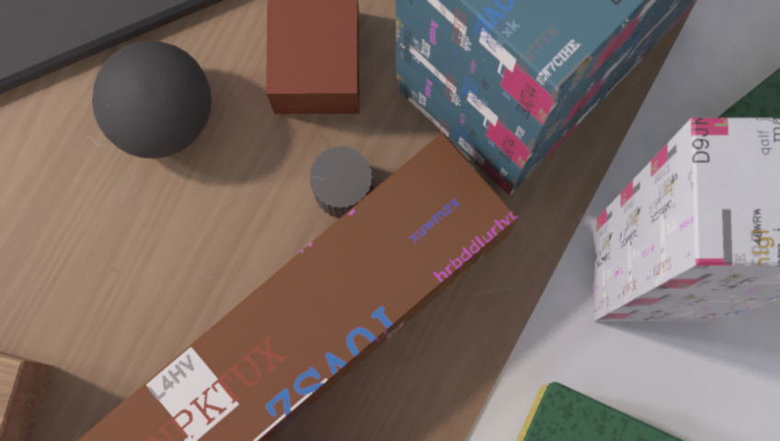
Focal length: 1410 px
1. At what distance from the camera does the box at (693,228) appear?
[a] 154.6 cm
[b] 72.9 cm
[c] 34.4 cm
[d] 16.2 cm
[c]
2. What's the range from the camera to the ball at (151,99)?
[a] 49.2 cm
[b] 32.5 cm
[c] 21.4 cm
[a]
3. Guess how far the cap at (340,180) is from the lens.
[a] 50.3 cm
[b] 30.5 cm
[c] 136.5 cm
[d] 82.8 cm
[a]
